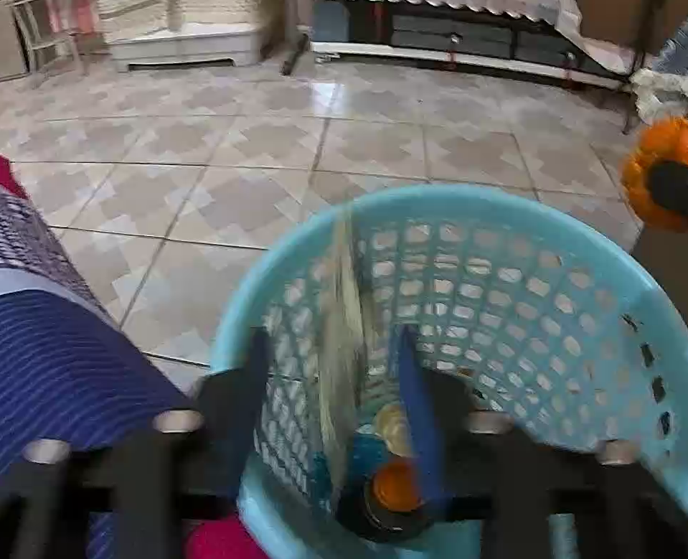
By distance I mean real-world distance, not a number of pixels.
Q1. Please estimate how far the spot at [285, 30] lies from the spot at [300, 64]. Reply in plain English.
A1. Going straight from the spot at [285, 30] to the spot at [300, 64] covers 30.0 cm.

Q2. Please estimate how far the spot at [674, 323] lies from the spot at [574, 301]. Reply in plain English.
A2. Going straight from the spot at [674, 323] to the spot at [574, 301] covers 7.9 cm.

Q3. Please estimate how far the spot at [623, 212] lies from the spot at [574, 209]. Reply in plain English.
A3. Going straight from the spot at [623, 212] to the spot at [574, 209] covers 17.2 cm.

Q4. Out of the spot at [574, 301] and the spot at [94, 151], which one is the farther away? Reply in plain English.
A4. Between the spot at [574, 301] and the spot at [94, 151], the greater distance from the camera belongs to the spot at [94, 151].

